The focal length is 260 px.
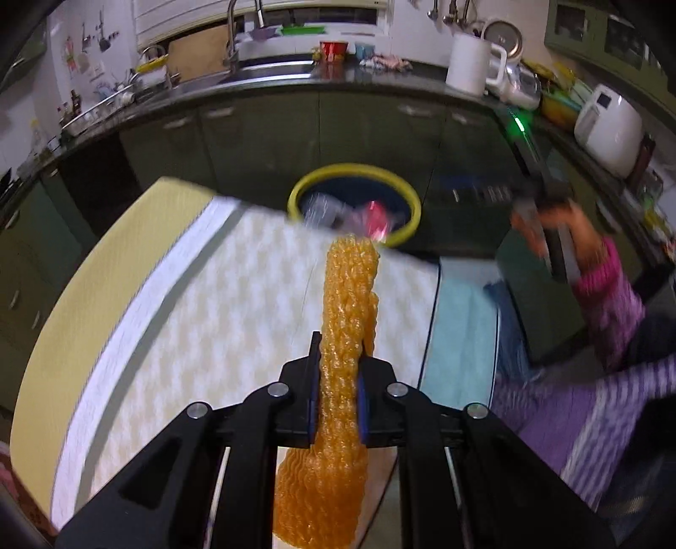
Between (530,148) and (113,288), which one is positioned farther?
(113,288)

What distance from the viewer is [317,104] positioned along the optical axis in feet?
2.182

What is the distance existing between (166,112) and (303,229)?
2.634ft

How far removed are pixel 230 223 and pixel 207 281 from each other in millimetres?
98

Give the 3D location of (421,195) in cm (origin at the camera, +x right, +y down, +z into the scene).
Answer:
(33.3, -31.4, 94.2)

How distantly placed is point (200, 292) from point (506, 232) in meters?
1.289

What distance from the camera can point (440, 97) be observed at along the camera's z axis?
613 mm

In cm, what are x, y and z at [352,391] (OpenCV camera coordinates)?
(0.6, 4.0, 8.4)

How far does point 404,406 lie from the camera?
0.067 metres

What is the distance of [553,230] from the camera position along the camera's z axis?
218 mm

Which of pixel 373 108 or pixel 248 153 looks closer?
pixel 373 108

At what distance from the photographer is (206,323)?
9.76 inches

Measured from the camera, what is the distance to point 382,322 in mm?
256

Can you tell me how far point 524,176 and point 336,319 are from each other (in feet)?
0.793

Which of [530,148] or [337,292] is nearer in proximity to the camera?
[337,292]

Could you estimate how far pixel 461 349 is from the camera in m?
0.238

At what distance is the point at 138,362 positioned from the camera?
0.213 metres

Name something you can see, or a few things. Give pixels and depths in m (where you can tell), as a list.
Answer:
- beige zigzag cloth (237, 287): 0.276 m
- light blue underlay (461, 338): 0.245 m
- orange foam fruit net (344, 321)
- yellow-rimmed dark bin (408, 199): 0.468 m
